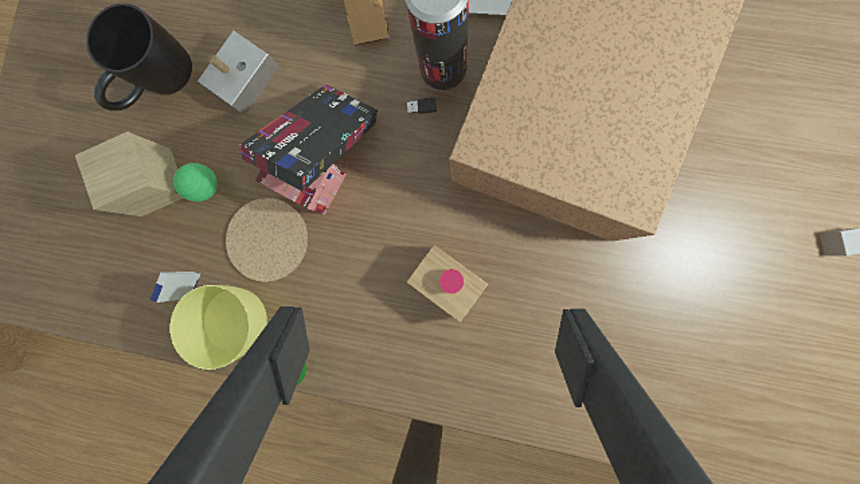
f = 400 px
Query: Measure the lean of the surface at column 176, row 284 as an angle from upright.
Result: 0 deg
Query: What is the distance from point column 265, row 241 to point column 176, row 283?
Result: 99 mm
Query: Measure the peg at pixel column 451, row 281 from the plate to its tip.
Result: 14 mm
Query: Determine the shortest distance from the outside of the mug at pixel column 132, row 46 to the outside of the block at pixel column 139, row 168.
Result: 49 mm
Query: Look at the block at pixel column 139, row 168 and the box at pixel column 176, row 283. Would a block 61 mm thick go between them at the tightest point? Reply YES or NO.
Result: YES
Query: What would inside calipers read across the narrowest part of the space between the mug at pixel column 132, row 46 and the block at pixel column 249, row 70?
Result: 31 mm
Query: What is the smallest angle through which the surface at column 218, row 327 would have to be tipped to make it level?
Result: 0 deg
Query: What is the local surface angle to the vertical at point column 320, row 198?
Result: 1 deg
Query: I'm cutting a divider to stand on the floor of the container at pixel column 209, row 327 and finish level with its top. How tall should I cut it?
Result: 45 mm
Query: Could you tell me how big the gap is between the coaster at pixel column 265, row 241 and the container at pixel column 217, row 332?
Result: 13 mm
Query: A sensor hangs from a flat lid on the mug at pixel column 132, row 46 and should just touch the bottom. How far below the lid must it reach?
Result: 61 mm
